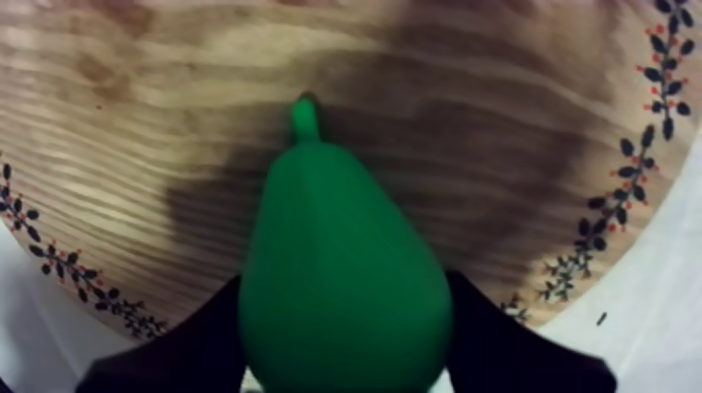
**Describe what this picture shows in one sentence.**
A green pear-shaped object is held between two dark gripper fingers above a round wood-grain surface with a leafy, berry-dotted border, resting on something white.

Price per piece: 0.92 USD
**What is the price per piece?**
The price per piece is 0.92 USD.

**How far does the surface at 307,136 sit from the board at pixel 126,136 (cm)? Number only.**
6.6

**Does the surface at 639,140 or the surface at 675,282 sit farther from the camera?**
surface at 675,282

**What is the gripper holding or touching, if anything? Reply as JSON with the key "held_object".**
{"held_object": "green pear-shaped object"}

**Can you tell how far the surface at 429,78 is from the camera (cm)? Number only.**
11.5

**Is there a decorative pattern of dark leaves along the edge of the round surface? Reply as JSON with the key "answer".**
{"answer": "yes"}

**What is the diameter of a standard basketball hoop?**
A standard basketball hoop is 18 inches (about 46 cm) in diameter.

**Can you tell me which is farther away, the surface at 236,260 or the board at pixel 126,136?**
surface at 236,260

